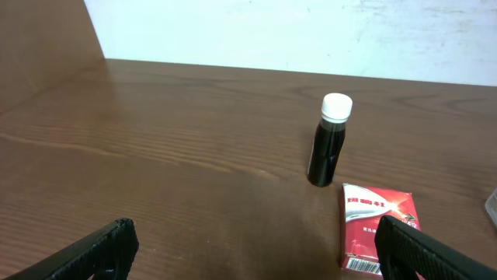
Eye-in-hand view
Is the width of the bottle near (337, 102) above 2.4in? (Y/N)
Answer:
N
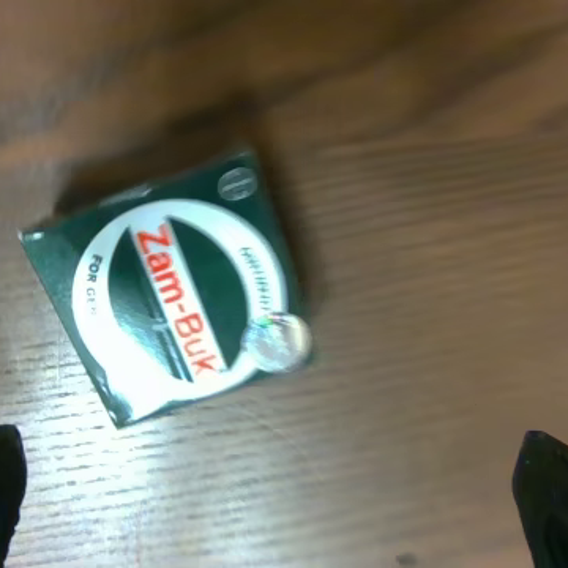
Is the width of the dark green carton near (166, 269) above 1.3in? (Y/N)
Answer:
Y
